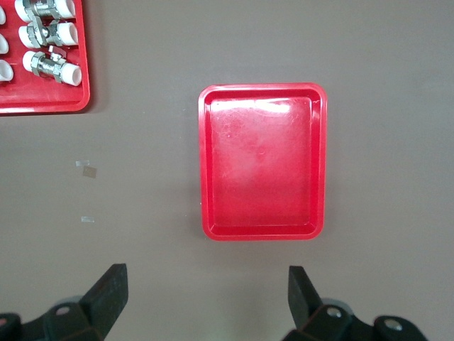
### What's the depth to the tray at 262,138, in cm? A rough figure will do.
60 centimetres

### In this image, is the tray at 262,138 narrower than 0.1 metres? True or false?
False

